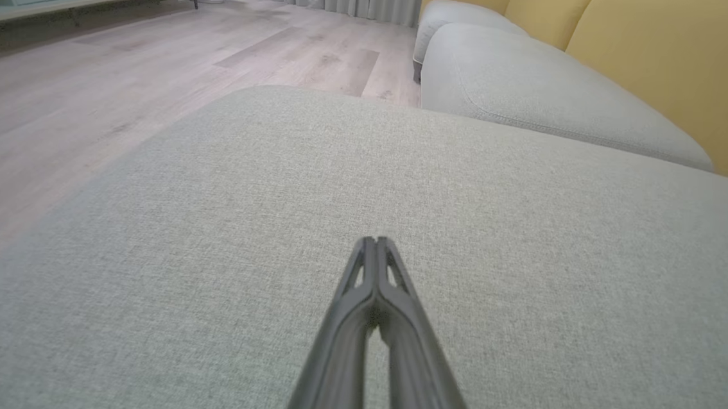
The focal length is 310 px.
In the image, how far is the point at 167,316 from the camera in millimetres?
156

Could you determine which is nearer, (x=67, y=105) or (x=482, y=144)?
(x=482, y=144)

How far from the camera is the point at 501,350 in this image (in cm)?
15.8

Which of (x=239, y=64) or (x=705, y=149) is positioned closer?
(x=705, y=149)

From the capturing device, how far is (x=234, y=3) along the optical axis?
2.898 metres

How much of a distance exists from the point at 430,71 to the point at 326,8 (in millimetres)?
2734

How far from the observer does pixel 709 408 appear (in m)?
0.143

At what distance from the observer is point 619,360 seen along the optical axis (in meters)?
0.159

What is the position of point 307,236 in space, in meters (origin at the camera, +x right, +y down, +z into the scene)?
(-0.037, 0.021, 0.203)

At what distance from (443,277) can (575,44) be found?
63.57 inches

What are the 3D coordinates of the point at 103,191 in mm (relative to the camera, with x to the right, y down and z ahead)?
(-193, -9, 233)

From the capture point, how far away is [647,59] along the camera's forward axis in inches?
35.22

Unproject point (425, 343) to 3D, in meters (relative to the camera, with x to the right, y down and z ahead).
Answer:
(0.013, 0.029, 0.063)

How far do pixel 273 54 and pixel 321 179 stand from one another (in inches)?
72.06

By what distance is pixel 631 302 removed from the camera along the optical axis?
7.41 inches

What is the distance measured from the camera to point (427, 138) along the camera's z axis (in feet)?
1.103

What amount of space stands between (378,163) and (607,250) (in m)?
0.192

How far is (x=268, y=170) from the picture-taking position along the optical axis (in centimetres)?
25.9

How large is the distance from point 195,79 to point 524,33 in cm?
161.3

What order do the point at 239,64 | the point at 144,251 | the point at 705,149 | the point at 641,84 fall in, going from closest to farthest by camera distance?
the point at 144,251, the point at 705,149, the point at 641,84, the point at 239,64

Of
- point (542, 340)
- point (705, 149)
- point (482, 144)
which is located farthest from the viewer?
point (705, 149)

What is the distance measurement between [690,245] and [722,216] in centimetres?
10.4

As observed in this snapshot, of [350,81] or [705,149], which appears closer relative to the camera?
[705,149]
